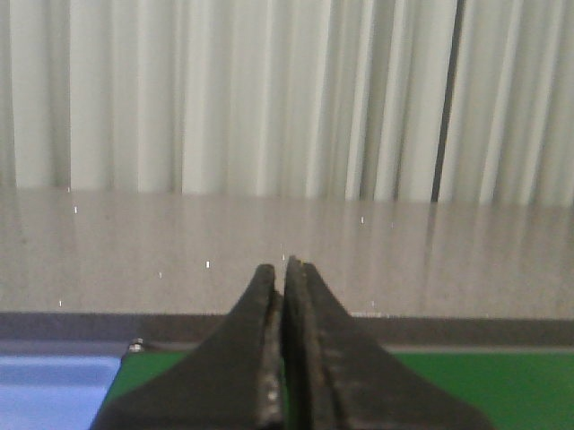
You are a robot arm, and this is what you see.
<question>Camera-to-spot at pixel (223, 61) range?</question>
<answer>Approx. 113.4 cm</answer>
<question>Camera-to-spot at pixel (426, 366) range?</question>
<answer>Approx. 49.2 cm</answer>
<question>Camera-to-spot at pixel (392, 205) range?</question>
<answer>Approx. 115.9 cm</answer>
